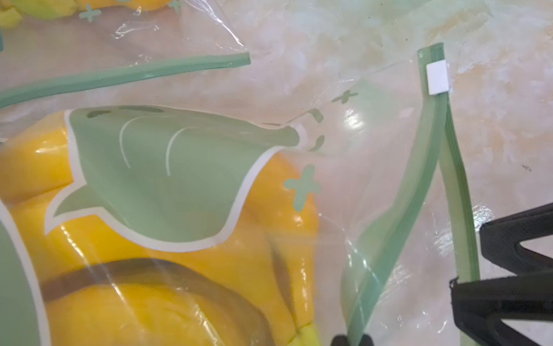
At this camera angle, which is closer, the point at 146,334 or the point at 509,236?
the point at 509,236

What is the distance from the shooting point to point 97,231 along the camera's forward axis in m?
0.177

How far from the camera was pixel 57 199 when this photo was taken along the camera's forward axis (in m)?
0.179

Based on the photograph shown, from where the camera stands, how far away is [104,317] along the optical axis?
0.174 m

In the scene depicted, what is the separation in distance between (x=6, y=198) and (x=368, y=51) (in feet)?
0.821

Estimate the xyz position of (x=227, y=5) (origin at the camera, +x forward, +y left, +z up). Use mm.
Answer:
(340, 43, 147)

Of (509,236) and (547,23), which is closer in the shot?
(509,236)

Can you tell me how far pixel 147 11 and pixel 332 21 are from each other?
0.156 m

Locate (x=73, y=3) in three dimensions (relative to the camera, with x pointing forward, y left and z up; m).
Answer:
(0.296, 0.146, 0.119)

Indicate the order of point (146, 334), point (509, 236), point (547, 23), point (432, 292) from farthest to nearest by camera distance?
1. point (547, 23)
2. point (432, 292)
3. point (146, 334)
4. point (509, 236)

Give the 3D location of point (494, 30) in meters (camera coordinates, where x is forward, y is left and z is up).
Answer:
(0.281, -0.198, 0.121)

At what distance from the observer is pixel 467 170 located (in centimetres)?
24.7

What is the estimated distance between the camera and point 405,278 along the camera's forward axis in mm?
233

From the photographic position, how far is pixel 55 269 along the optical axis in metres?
0.173

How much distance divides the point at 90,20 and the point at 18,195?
0.189m

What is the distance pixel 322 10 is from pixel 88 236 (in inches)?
9.87

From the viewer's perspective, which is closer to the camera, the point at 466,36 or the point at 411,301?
the point at 411,301

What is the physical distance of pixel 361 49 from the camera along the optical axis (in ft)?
0.979

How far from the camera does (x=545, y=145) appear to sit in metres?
0.241

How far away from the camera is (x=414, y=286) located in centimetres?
23.0

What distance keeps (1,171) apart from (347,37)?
0.799ft

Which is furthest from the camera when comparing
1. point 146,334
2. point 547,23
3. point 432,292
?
point 547,23
